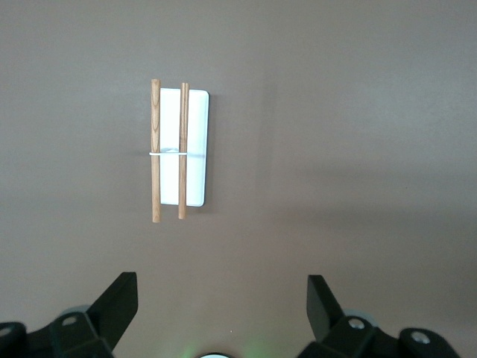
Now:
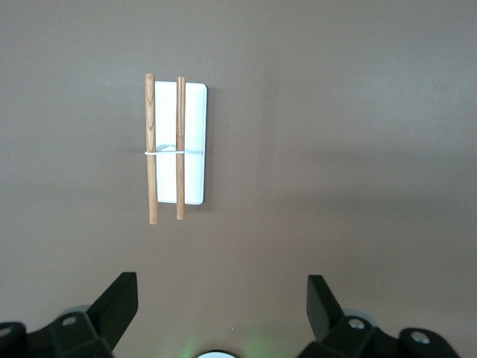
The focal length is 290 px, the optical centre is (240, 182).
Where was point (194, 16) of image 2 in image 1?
[197, 28]
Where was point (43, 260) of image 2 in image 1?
[47, 261]
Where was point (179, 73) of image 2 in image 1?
[182, 80]
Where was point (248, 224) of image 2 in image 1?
[247, 226]
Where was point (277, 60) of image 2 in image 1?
[275, 69]
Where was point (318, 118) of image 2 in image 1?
[314, 123]
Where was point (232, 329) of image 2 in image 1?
[231, 331]
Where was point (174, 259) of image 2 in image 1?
[174, 260]
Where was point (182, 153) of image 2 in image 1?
[185, 154]
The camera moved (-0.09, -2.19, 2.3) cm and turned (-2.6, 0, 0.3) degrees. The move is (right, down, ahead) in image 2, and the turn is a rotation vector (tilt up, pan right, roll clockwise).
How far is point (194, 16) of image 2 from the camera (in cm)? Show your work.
Match in image 1: (197, 28)
Lens distortion: small
With the camera's turn undone = (197, 28) rotated by (2.6, 0, -0.3) degrees = (195, 11)
Shift in y = 11 − 16 = -5 px, too small to triangulate
Depth ≈ 53.0 cm
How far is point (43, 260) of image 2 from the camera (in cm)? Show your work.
Match in image 1: (47, 261)
Lens distortion: small
With the camera's turn undone = (47, 261) rotated by (2.6, 0, -0.3) degrees = (50, 248)
Shift in y = 248 − 260 = -12 px
Pixels from centre = 248 − 182 = 66 px
Depth = (focal length × move down − pixels from centre × move ahead) / shift = (290 × (-2.19) − 66 × 2.3) / (-12) = (-635.1 − 151.8) / (-12) = -786.9 / (-12) = 65.6 cm
